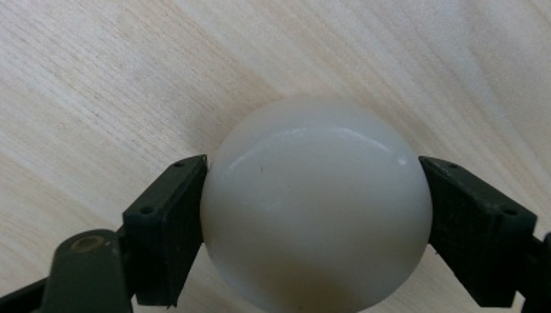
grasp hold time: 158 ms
Work out how far point <440, 66> is from the white ball seen at <314, 207>. Give it in centimeters.
7.1
Of the two, point <446, 16> and the white ball seen at <314, 207>, which is closest to the camera?
white ball seen at <314, 207>
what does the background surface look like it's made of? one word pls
Wood
Estimate the distance from the camera to point <540, 125>. Give it in centimeters.
11.1
Estimate the distance from the camera to point <259, 150>. Give it in centimeters.
7.3
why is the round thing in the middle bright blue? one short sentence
It isn't blue, it's an off-white colour.
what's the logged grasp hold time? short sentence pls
The logged grasp hold time is 158 ms.
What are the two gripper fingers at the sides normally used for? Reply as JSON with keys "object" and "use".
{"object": "gripper fingers", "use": "grasping and holding objects"}
